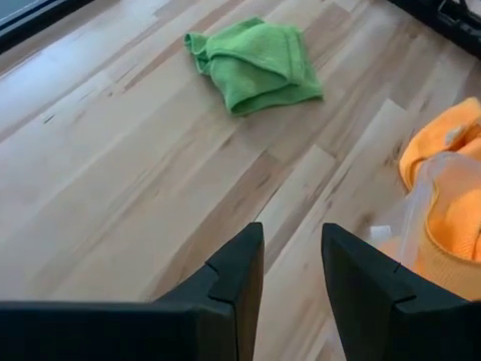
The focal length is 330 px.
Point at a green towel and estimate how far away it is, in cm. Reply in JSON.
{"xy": [252, 58], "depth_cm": 38.7}
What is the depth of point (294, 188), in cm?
39.2
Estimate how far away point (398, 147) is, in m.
0.448
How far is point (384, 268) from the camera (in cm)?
7.2
